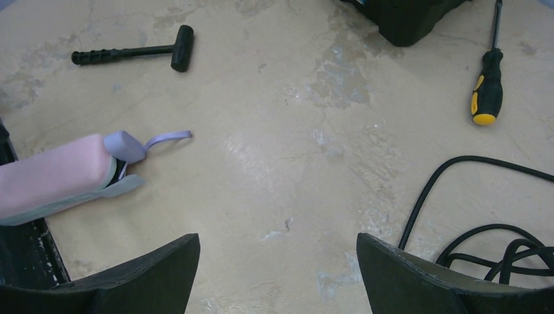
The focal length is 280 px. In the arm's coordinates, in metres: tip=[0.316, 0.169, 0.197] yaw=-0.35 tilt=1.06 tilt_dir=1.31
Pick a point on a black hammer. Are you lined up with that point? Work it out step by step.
Black hammer: pixel (130, 52)
Spot straight below the gripper: (303, 243)
Gap right in the image ≈ -0.260 m
Gap up in the image ≈ 0.288 m
Image right, in the arm's axes = (cos(yaw), sin(yaw)) = (cos(-0.35), sin(-0.35)) = (0.939, -0.343)
Image up, in the arm's axes = (-sin(yaw), cos(yaw)) = (0.343, 0.939)
Move = gap right × image right + gap up × image up = -0.260 × (0.939, -0.343) + 0.288 × (0.343, 0.939) = (-0.145, 0.360) m
Target = tip + move = (0.316, 0.169) + (-0.145, 0.360) = (0.171, 0.529) m
Distance to move = √((-0.145)² + 0.360²) = 0.388 m
Lined up (within 0.02 m)? 0.388 ≥ 0.02, so no
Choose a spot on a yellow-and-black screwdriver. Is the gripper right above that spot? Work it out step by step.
Yellow-and-black screwdriver: pixel (488, 91)
Spot straight below the gripper: (303, 243)
Gap right in the image ≈ 0.221 m
Gap up in the image ≈ 0.163 m
Image right, in the arm's axes = (cos(yaw), sin(yaw)) = (cos(-0.35), sin(-0.35)) = (0.939, -0.343)
Image up, in the arm's axes = (-sin(yaw), cos(yaw)) = (0.343, 0.939)
Move = gap right × image right + gap up × image up = 0.221 × (0.939, -0.343) + 0.163 × (0.343, 0.939) = (0.263, 0.077) m
Target = tip + move = (0.316, 0.169) + (0.263, 0.077) = (0.579, 0.246) m
Distance to move = √(0.263² + 0.077²) = 0.274 m
Lined up (within 0.02 m)? 0.274 ≥ 0.02, so no
